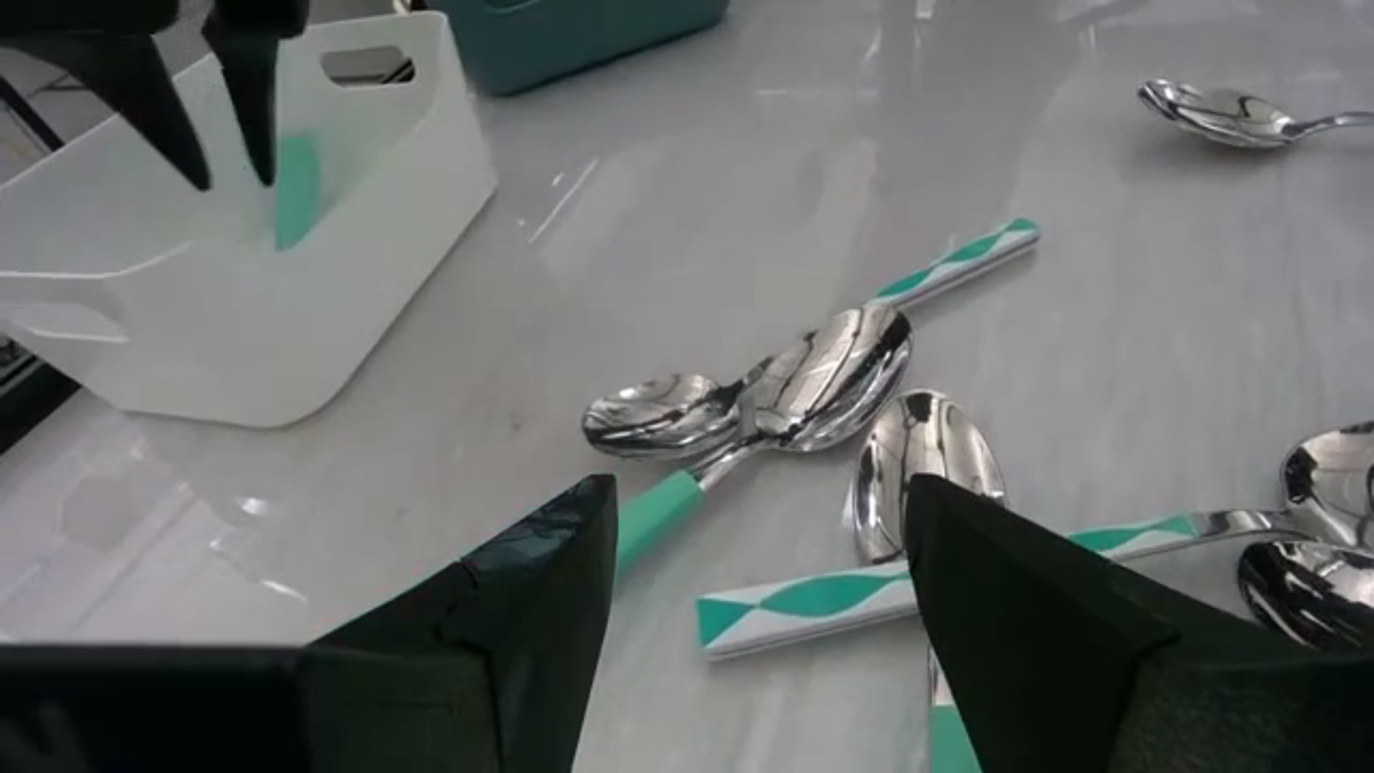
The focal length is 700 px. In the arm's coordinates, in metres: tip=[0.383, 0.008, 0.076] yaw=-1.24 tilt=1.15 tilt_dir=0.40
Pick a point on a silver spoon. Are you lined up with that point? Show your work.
Silver spoon: at (1224, 114)
Where the gripper would land if it went straight down: (790, 713)
Gap right in the picture ≈ 0.188 m
Gap up in the picture ≈ 0.196 m
Picture right, in the arm's axes = (cos(yaw), sin(yaw)) = (cos(-1.24), sin(-1.24)) = (0.325, -0.946)
Picture up, in the arm's axes = (-sin(yaw), cos(yaw)) = (0.946, 0.325)
Move = gap right × picture right + gap up × picture up = 0.188 × (0.325, -0.946) + 0.196 × (0.946, 0.325) = (0.247, -0.114) m
Target = tip + move = (0.383, 0.008) + (0.247, -0.114) = (0.630, -0.106) m
Distance to move = √(0.247² + (-0.114)²) = 0.272 m
Lined up (within 0.02 m)? 0.272 ≥ 0.02, so no
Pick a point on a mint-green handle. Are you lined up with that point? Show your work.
Mint-green handle: at (670, 501)
Where the gripper would land if it went straight down: (790, 713)
Gap right in the picture ≈ -0.028 m
Gap up in the picture ≈ 0.056 m
Picture right, in the arm's axes = (cos(yaw), sin(yaw)) = (cos(-1.24), sin(-1.24)) = (0.325, -0.946)
Picture up, in the arm's axes = (-sin(yaw), cos(yaw)) = (0.946, 0.325)
Move = gap right × picture right + gap up × picture up = -0.028 × (0.325, -0.946) + 0.056 × (0.946, 0.325) = (0.044, 0.045) m
Target = tip + move = (0.383, 0.008) + (0.044, 0.045) = (0.427, 0.053) m
Distance to move = √(0.044² + 0.045²) = 0.063 m
Lined up (within 0.02 m)? 0.063 ≥ 0.02, so no
